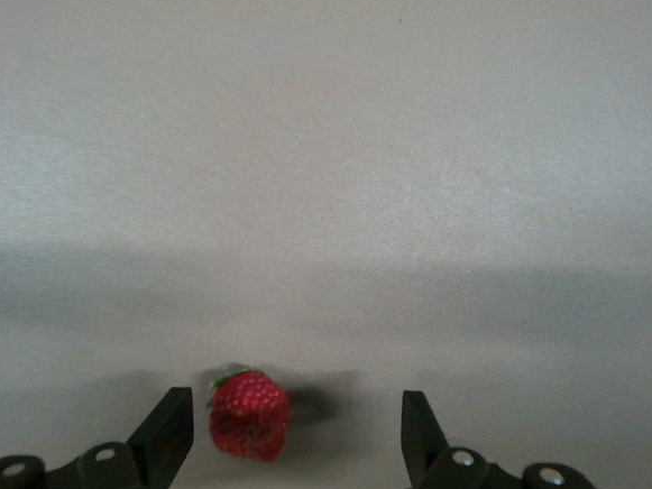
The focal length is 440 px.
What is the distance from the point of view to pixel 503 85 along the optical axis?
0.608 ft

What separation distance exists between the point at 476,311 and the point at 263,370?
0.093 metres

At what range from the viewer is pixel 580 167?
0.189m

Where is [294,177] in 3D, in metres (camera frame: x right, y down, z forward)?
(-0.013, -0.027, 0.176)

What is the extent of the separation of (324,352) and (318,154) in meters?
0.081

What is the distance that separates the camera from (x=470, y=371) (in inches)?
7.23

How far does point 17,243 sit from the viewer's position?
164 millimetres

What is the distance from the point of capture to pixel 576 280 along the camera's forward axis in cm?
18.9

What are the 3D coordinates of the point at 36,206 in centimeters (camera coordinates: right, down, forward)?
(-11.1, -1.4, 16.5)

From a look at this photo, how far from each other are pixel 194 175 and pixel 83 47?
0.064 metres

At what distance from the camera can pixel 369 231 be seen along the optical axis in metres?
0.179

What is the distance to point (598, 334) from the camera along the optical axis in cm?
19.0

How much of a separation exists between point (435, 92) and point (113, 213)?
13.8 centimetres

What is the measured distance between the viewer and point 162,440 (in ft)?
0.406

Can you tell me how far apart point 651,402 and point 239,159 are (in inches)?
8.27

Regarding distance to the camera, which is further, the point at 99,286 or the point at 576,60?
the point at 576,60

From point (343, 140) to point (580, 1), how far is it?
4.75 inches

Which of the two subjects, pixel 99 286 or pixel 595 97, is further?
pixel 595 97

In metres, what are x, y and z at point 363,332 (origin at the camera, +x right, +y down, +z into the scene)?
(0.015, 0.036, 0.179)

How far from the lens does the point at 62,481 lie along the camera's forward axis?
0.339ft
